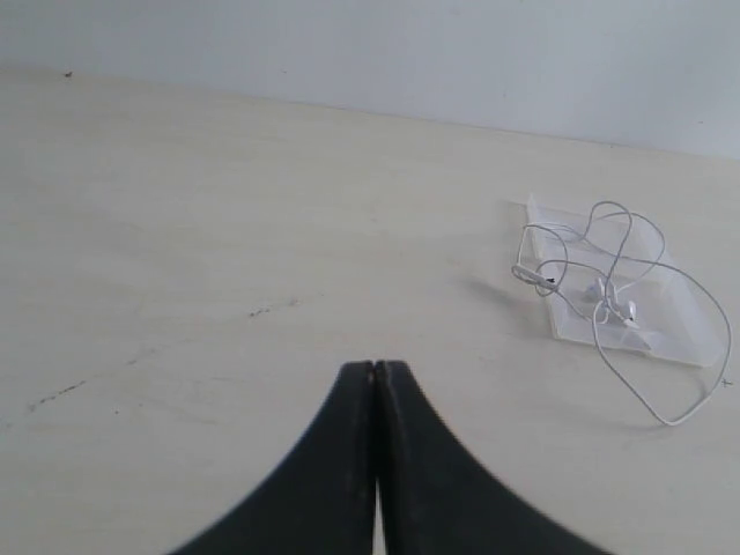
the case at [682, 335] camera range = 42.9cm
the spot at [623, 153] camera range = 70.0cm
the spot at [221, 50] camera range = 62.0cm
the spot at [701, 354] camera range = 41.5cm
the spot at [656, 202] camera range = 60.2cm
